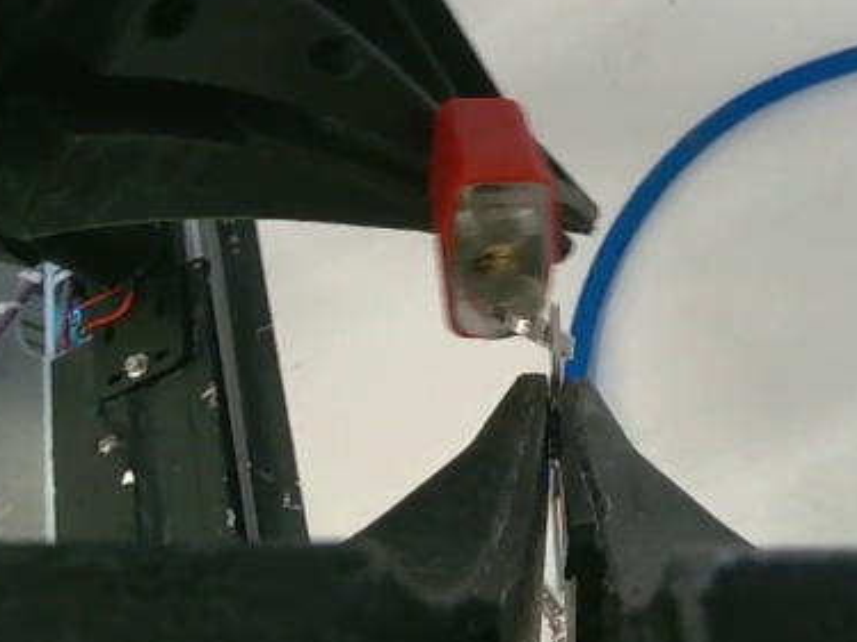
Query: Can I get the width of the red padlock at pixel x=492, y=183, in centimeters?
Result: It measures about 2.0 centimeters.
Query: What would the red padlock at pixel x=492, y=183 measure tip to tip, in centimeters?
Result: 4.3 centimeters.
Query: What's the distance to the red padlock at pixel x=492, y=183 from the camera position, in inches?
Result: Maybe 5.7 inches.
